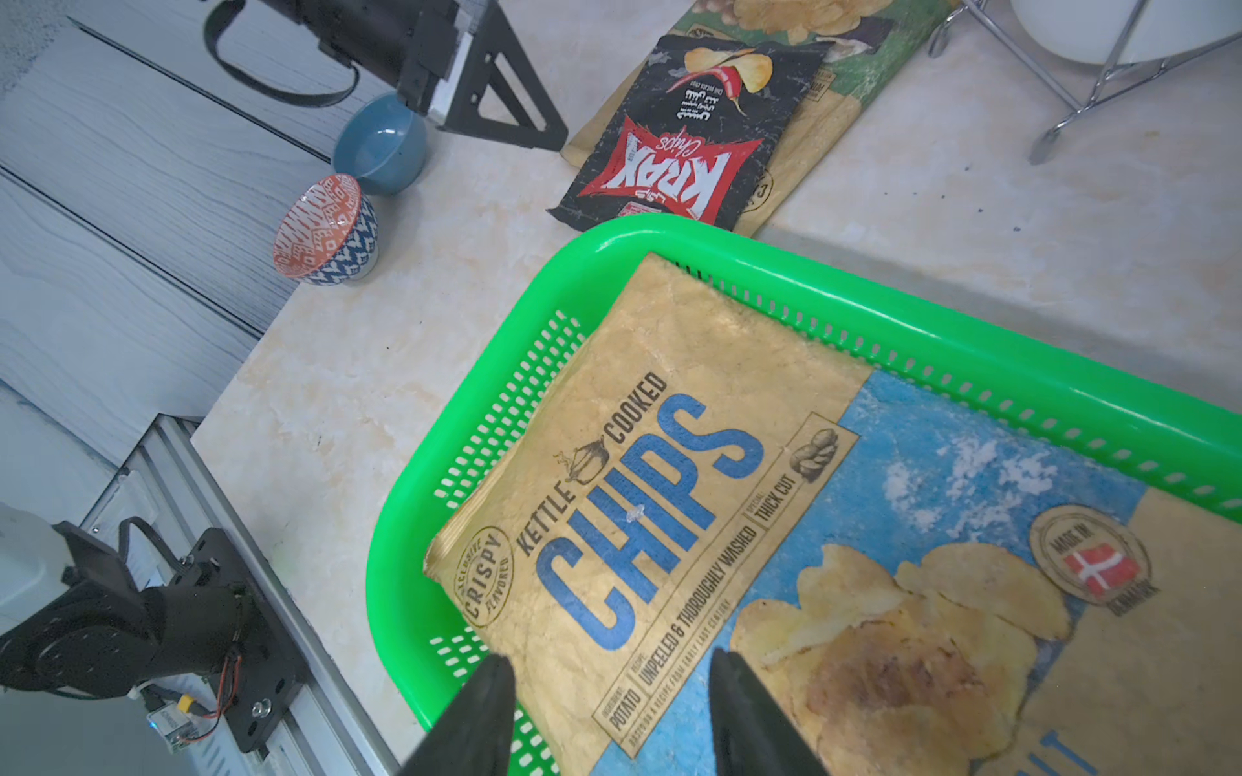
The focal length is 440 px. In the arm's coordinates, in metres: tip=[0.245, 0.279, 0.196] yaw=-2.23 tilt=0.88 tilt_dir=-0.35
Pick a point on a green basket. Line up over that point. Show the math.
Green basket: pixel (869, 321)
Where the gripper would land: (690, 632)
Error right in the picture ≈ 0.084 m
Error up in the picture ≈ 0.116 m
Picture right, in the arm's axes = (cos(yaw), sin(yaw)) = (cos(-2.23), sin(-2.23)) = (-0.612, -0.790)
Picture up, in the arm's axes = (-sin(yaw), cos(yaw)) = (0.790, -0.612)
Move = error right × picture right + error up × picture up = 0.084 × (-0.612, -0.790) + 0.116 × (0.790, -0.612) = (0.040, -0.137) m
New position = tip + move = (0.245, 0.279) + (0.040, -0.137) = (0.285, 0.142) m
Distance to move = √(0.040² + (-0.137)²) = 0.143 m
Lined up to begin with (within 0.02 m)? 0.143 ≥ 0.02, so no
